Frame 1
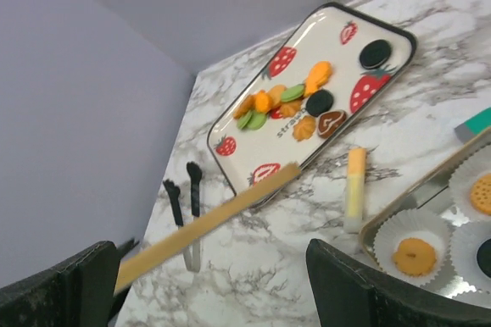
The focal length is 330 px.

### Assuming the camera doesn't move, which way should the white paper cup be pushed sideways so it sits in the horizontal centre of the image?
left

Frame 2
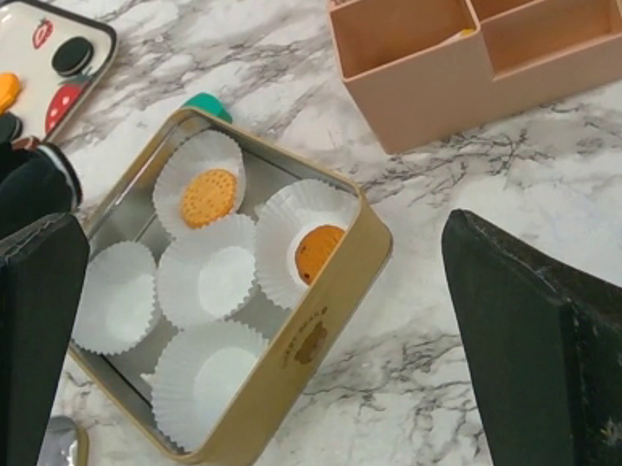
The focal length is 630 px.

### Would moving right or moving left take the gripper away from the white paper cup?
right

